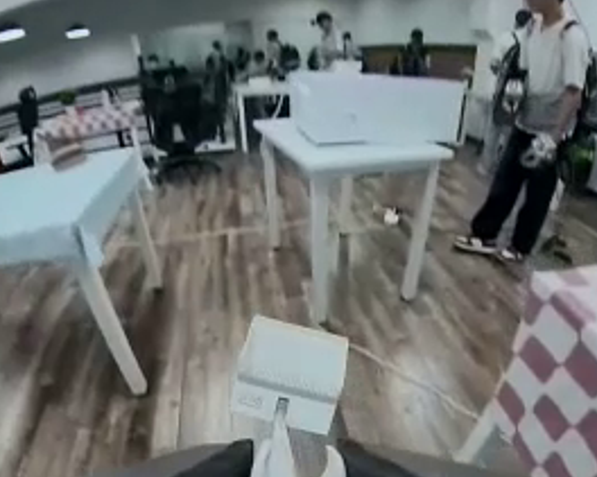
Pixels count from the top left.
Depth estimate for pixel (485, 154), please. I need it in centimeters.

370.2 cm

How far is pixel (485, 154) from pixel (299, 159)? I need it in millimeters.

3384 mm

